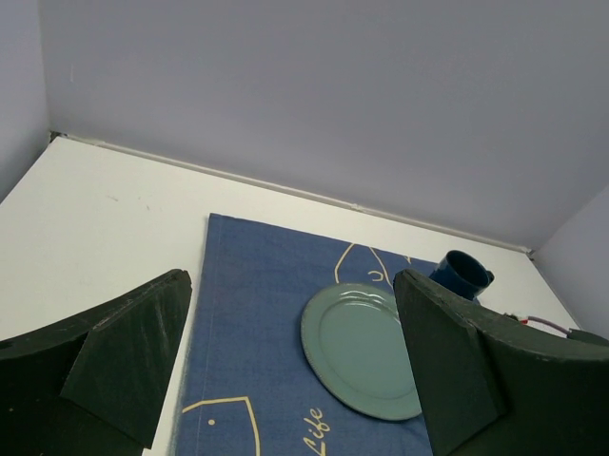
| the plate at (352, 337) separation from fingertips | 16.8 inches. |
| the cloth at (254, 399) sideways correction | 2.2 inches left. |
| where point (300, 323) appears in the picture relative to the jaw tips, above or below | Below. |
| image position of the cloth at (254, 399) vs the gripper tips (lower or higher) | Lower. |
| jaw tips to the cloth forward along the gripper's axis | 1.5 inches. |
